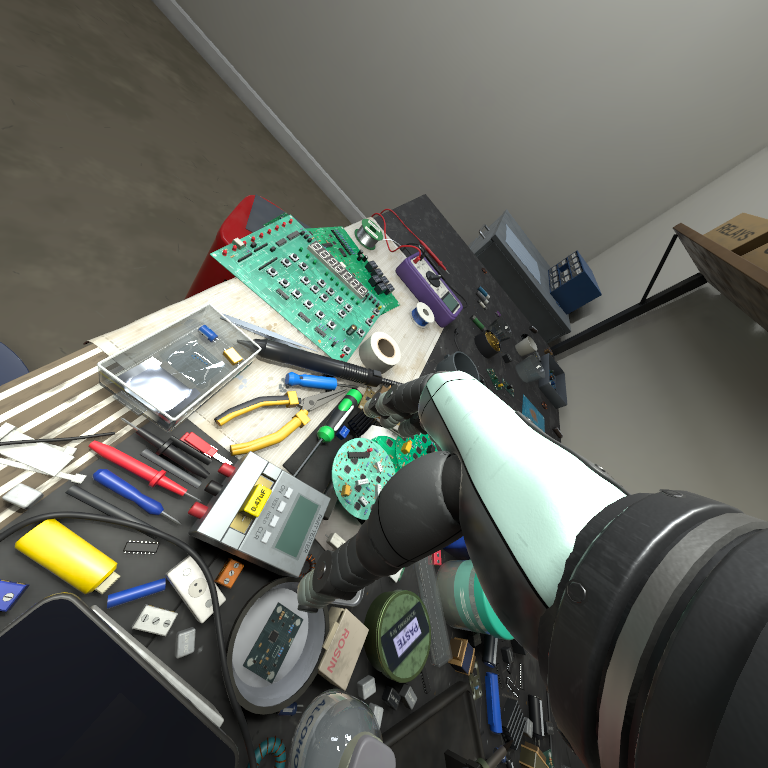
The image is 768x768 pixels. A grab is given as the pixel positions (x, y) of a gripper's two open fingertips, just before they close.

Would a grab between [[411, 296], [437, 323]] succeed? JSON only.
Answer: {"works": false, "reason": "misses"}

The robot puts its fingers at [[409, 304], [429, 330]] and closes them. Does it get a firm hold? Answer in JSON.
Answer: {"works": true}

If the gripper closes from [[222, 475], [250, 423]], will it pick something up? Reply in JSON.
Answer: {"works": false, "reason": "blocked"}

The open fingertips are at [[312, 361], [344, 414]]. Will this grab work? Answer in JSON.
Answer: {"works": false, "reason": "off_balance"}

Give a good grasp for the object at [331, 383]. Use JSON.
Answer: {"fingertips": [[272, 390], [301, 435]]}

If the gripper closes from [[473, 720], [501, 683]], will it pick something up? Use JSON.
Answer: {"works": false, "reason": "blocked"}

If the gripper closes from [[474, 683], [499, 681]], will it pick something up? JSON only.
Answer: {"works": true}

